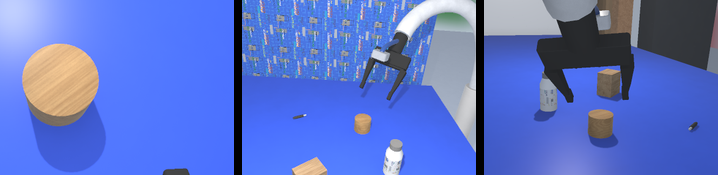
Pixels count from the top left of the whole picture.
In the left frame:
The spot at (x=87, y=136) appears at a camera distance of 22.2 centimeters.
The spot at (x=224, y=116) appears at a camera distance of 26.0 centimeters.
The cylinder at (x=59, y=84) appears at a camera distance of 18.5 centimeters.
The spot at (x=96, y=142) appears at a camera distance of 22.3 centimeters.
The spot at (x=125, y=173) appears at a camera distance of 22.1 centimeters.
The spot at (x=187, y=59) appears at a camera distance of 26.8 centimeters.
